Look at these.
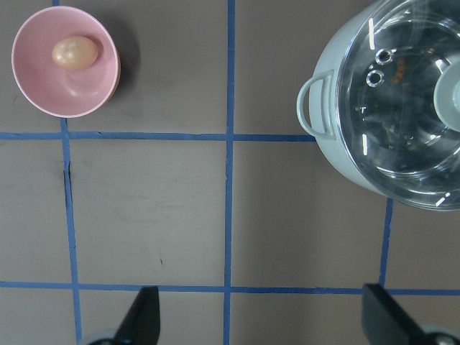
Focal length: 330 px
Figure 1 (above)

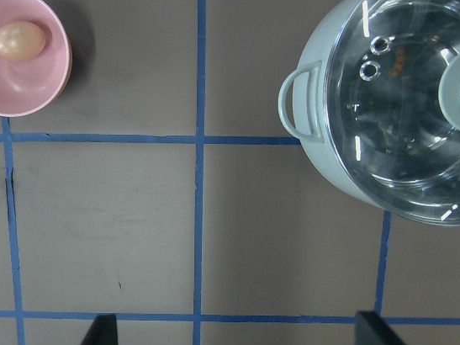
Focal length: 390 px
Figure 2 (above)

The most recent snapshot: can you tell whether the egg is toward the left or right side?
Left
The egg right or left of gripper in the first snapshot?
Left
